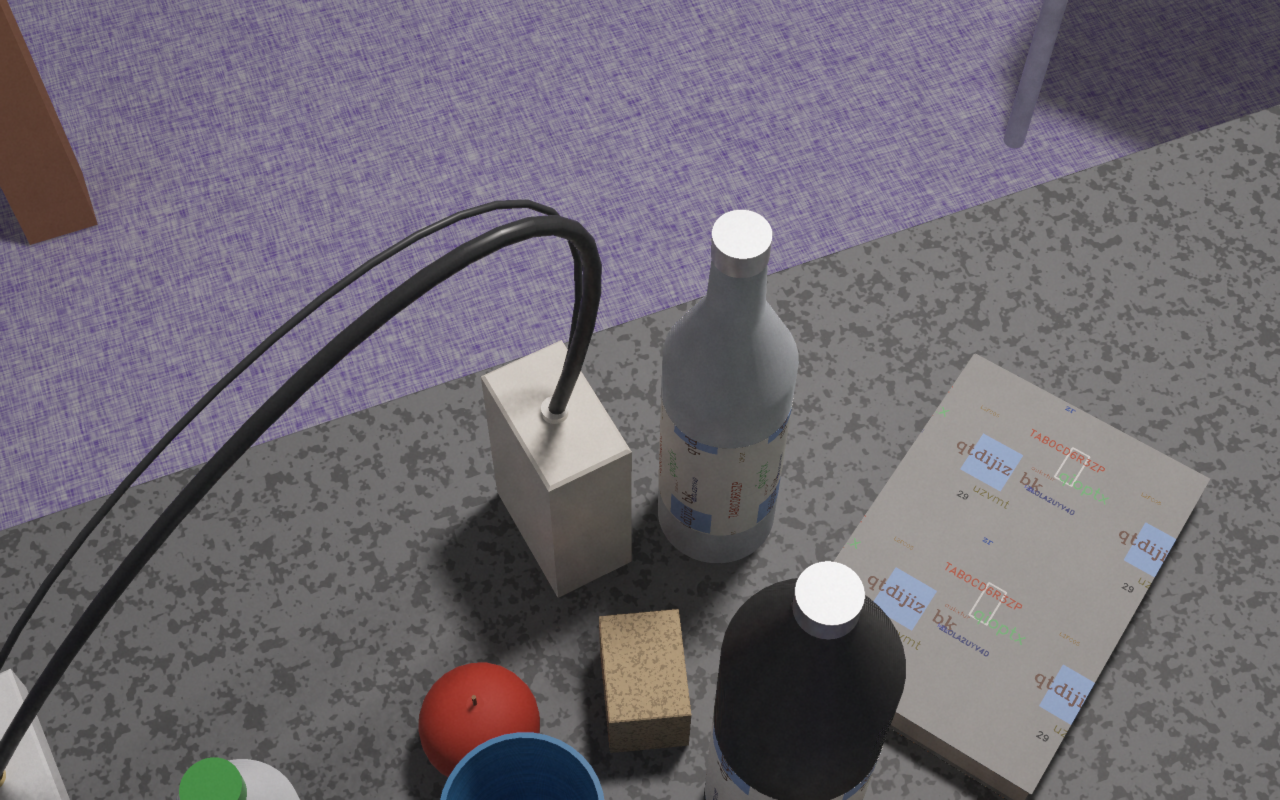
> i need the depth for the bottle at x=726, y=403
The depth is 37 inches.
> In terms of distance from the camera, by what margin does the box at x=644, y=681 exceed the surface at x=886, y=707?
8 inches, approximately.
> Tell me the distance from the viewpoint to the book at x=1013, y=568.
The depth is 42 inches.
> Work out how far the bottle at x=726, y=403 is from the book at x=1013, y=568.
Somewhere around 10 inches.
